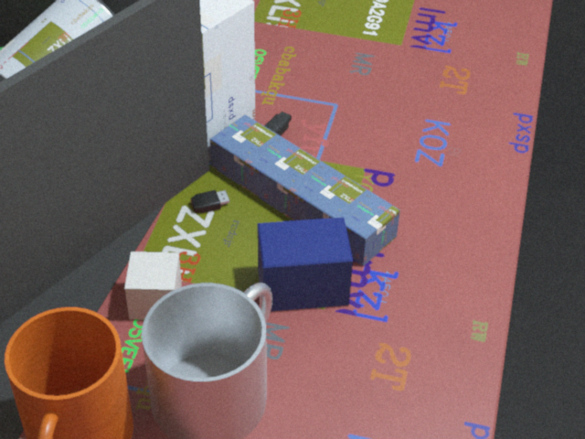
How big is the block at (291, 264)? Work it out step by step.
True span ≈ 7.8 cm
Opposite edges: (258, 267), (351, 261)
Span in the image = √((351 - 258)² + (267 - 261)²) = 93 px
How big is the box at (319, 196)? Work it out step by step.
True span ≈ 19.4 cm
Opposite edges: (220, 132), (389, 242)
Span in the image = √((389 - 220)² + (242 - 132)²) = 202 px
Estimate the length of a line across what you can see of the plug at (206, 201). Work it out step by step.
True span ≈ 3.4 cm
Opposite edges: (192, 205), (227, 197)
Span in the image = √((227 - 192)² + (205 - 197)²) = 36 px
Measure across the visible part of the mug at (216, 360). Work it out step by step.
True span ≈ 8.7 cm
Opposite edges: (145, 360), (265, 360)
Span in the image = 265 - 145 = 120 px
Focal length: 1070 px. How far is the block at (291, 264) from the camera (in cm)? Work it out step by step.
Distance from the camera = focal length · true span / span in the image = 1070 · 7.8 / 93 = 89.7 cm
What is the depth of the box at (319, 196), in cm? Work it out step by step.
Distance from the camera = focal length · true span / span in the image = 1070 · 19.4 / 202 = 102.8 cm
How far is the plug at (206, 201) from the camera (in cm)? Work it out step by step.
Distance from the camera = focal length · true span / span in the image = 1070 · 3.4 / 36 = 101.1 cm
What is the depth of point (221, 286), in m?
0.817
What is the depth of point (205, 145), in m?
1.006
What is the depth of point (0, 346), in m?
0.883
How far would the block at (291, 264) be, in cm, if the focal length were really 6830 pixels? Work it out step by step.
Distance from the camera = focal length · true span / span in the image = 6830 · 7.8 / 93 = 572.8 cm
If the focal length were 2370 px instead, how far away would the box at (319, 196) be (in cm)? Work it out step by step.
Distance from the camera = focal length · true span / span in the image = 2370 · 19.4 / 202 = 227.6 cm
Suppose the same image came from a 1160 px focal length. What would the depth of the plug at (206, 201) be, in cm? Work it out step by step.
Distance from the camera = focal length · true span / span in the image = 1160 · 3.4 / 36 = 109.6 cm
